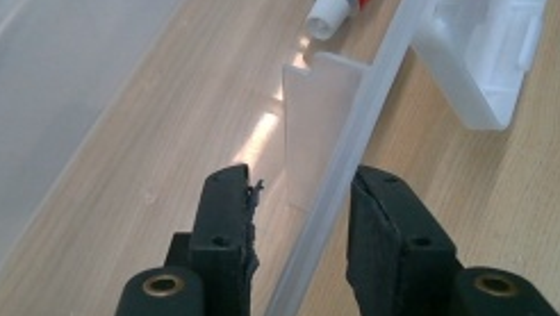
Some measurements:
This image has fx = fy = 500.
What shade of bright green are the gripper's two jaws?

They're black, not green

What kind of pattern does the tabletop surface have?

Light wood grain

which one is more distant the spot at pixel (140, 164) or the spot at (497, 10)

the spot at pixel (140, 164)

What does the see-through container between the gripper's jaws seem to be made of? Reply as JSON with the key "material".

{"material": "plastic"}

